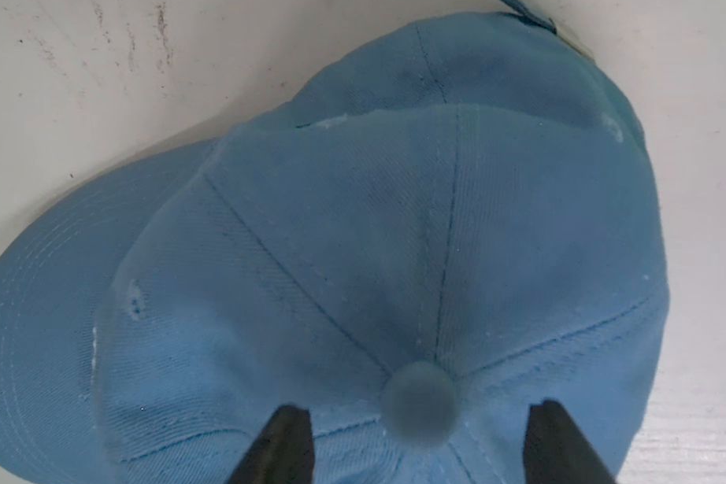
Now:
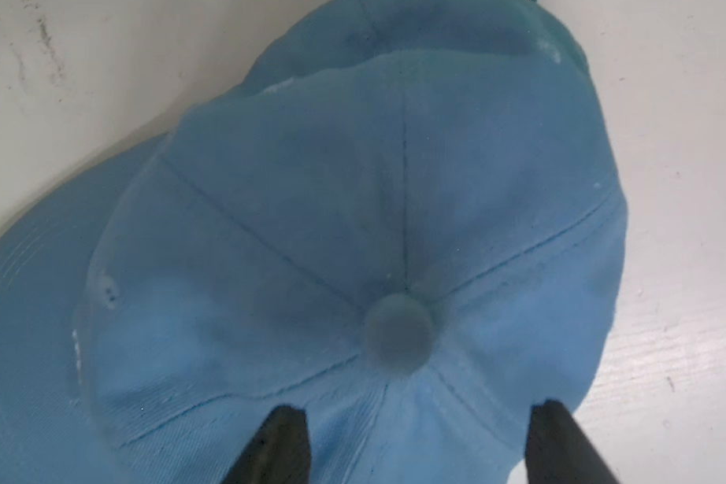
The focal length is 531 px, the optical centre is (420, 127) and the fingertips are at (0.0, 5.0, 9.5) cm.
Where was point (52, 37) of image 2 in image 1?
[167, 24]
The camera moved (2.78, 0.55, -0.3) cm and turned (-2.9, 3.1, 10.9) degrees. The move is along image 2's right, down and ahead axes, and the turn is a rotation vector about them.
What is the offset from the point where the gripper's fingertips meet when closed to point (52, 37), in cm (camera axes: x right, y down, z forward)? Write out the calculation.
In image 1: (167, 24)
Lens distortion: small
Without the rotation = (167, 24) rotated by (2.9, -3.1, -10.9) degrees = (110, 47)
Shift in x = 110 - 52 = 58 px
Pixels from centre = 110 - 420 = -310 px
Depth = (focal length * move right - pixels from centre * move ahead) / shift = (531 * 2.78 - (-310) * (-0.3)) / 58 = (1476.18 - 93) / 58 = 1383.18 / 58 = 23.8 cm
Right of the camera: about -16.6 cm
Down from the camera: about -3.8 cm
From the fingertips = (right, down, depth) - fingertips = (-16.6, -3.8, 23.8) - (0.0, 5.0, 9.5) = (-16.6, -8.8, 14.3) cm
Between the fingers? no
